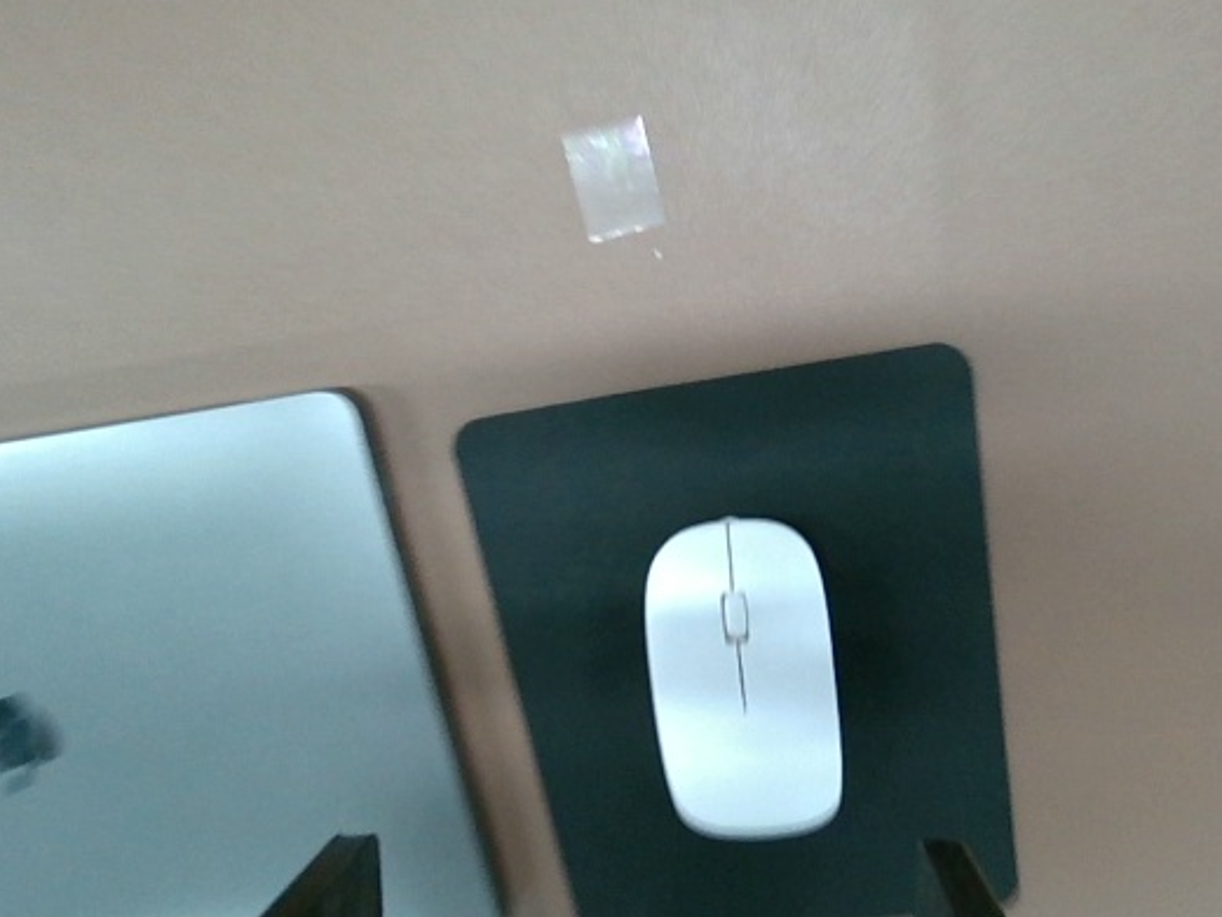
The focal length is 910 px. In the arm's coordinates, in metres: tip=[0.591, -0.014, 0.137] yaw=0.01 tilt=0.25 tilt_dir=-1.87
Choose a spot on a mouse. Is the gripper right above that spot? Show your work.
Mouse: at (735, 589)
Spot straight below the gripper: (705, 586)
Offset right in the image ≈ 0.009 m
Offset up in the image ≈ -0.001 m
Image right, in the arm's axes = (cos(yaw), sin(yaw)) = (cos(0.01), sin(0.01)) = (1.000, 0.010)
Image up, in the arm's axes = (-sin(yaw), cos(yaw)) = (-0.010, 1.000)
Move = offset right × image right + offset up × image up = 0.009 × (1.000, 0.010) + (-0.001) × (-0.010, 1.000) = (0.009, -0.001) m
New position = tip + move = (0.591, -0.014) + (0.009, -0.001) = (0.600, -0.015) m
Length of the move = √(0.009² + (-0.001)²) = 0.009 m
Lined up (within 0.02 m)? 0.009 < 0.02, so yes
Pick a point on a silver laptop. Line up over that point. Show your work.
Silver laptop: at (193, 683)
Spot straight below the gripper: (705, 586)
Offset right in the image ≈ -0.176 m
Offset up in the image ≈ -0.038 m
Image right, in the arm's axes = (cos(yaw), sin(yaw)) = (cos(0.01), sin(0.01)) = (1.000, 0.010)
Image up, in the arm's axes = (-sin(yaw), cos(yaw)) = (-0.010, 1.000)
Move = offset right × image right + offset up × image up = -0.176 × (1.000, 0.010) + (-0.038) × (-0.010, 1.000) = (-0.176, -0.040) m
New position = tip + move = (0.591, -0.014) + (-0.176, -0.040) = (0.415, -0.054) m
Length of the move = √((-0.176)² + (-0.040)²) = 0.180 m
Lined up before the move (within 0.02 m)? 0.180 ≥ 0.02, so no
